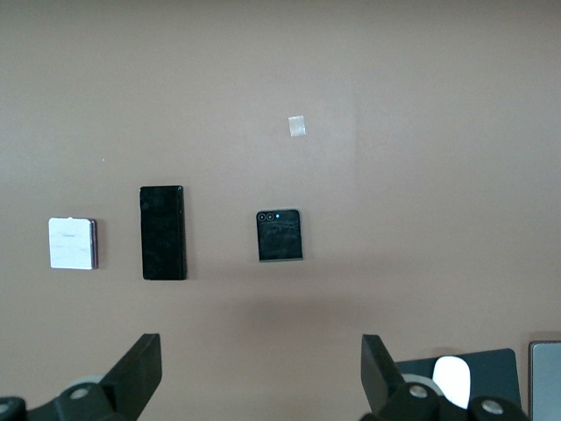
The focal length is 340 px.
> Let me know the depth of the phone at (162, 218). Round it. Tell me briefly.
It's roughly 56 centimetres from the lens.
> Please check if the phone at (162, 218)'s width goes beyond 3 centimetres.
yes
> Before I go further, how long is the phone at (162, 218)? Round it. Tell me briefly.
15 centimetres or so.
